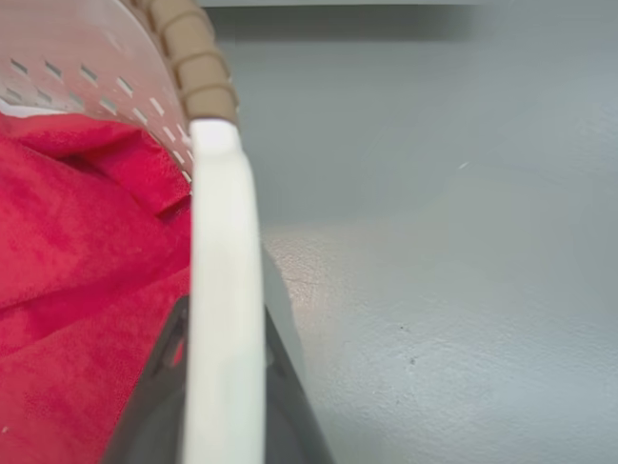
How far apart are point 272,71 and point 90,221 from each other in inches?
6.03

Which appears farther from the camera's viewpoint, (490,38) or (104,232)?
(490,38)

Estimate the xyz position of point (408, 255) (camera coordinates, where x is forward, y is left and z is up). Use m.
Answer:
(0.235, -0.047, -0.012)

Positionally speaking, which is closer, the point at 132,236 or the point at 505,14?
the point at 132,236

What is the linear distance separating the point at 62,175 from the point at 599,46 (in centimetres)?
26.2

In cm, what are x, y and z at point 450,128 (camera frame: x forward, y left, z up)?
(25.8, -7.0, 5.1)

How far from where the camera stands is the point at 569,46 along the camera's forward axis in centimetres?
26.7

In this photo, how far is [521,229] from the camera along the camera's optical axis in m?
0.240

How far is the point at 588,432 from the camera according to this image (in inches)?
8.23

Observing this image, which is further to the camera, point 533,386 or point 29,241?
point 533,386

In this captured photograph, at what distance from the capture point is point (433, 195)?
0.808ft

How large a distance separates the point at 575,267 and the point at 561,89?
9.1 cm

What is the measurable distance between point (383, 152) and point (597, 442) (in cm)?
16.2

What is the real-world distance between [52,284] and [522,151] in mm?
223

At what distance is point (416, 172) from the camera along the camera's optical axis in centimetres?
25.0

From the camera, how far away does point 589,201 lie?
244mm

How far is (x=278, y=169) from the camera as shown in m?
0.245

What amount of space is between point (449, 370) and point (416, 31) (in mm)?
178

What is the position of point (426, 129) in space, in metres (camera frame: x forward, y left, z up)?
(0.258, -0.058, 0.051)

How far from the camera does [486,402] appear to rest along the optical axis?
21.3 cm

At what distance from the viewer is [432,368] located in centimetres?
21.7
